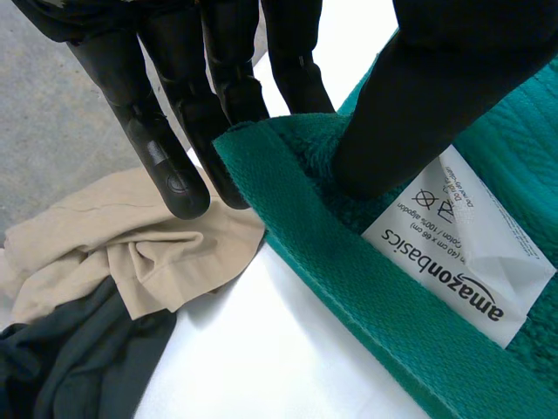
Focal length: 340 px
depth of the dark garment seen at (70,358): 27.2 centimetres.
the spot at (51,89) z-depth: 50.8 centimetres.
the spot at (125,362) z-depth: 29.0 centimetres.
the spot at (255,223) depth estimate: 27.2 centimetres.
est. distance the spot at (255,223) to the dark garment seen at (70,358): 18.3 centimetres.
